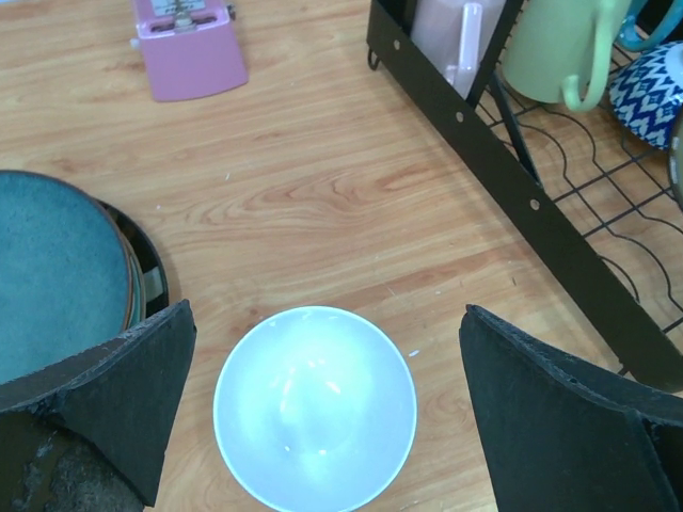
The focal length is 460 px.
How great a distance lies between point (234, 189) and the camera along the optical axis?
1.315ft

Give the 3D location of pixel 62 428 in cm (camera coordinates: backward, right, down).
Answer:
(-7.4, -4.6, 2.8)

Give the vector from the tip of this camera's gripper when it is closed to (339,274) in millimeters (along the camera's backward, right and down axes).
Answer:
(-222, 3, -4)

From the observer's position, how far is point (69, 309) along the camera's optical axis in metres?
0.302

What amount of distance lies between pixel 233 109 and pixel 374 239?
0.622 feet

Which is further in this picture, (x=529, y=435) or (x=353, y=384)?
(x=353, y=384)

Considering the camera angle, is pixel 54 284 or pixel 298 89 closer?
pixel 54 284

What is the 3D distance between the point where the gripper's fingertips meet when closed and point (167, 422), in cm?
5.7

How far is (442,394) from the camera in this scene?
13.17 inches

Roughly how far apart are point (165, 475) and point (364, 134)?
323 millimetres

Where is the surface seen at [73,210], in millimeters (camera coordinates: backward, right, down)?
(-321, -191, -32)

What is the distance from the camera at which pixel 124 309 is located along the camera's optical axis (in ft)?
0.958

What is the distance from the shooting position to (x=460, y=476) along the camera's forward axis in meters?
0.311

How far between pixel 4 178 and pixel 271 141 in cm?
21.1

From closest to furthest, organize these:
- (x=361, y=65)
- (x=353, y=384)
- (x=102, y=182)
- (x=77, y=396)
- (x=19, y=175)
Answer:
(x=77, y=396) → (x=353, y=384) → (x=19, y=175) → (x=102, y=182) → (x=361, y=65)

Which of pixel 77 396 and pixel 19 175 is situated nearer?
pixel 77 396

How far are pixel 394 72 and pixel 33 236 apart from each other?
1.091 ft

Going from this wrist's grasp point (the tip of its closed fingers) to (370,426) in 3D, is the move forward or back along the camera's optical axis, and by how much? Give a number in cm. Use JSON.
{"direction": "forward", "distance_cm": 13.9}

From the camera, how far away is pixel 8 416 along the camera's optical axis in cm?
6.2

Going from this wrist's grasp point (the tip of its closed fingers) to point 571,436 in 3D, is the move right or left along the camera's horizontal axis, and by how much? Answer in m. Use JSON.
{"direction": "right", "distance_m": 0.046}

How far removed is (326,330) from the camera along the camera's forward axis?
295 mm

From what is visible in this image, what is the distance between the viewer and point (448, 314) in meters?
0.362

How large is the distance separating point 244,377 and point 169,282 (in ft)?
0.402

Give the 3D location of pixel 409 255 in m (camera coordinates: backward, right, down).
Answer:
(-0.382, 0.055, 0.000)

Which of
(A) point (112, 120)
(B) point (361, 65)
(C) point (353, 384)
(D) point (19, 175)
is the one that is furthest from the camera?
(B) point (361, 65)

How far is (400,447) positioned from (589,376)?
189 millimetres

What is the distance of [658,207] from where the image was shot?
418 mm
